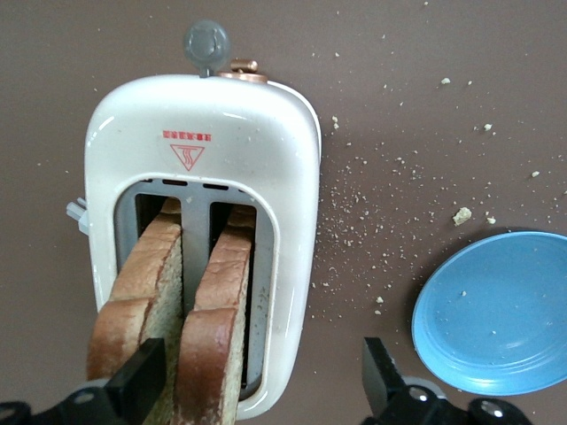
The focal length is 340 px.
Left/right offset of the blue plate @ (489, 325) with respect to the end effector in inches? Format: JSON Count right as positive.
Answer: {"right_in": 9.1}
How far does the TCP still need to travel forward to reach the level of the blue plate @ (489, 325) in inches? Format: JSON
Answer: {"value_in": 7.9}
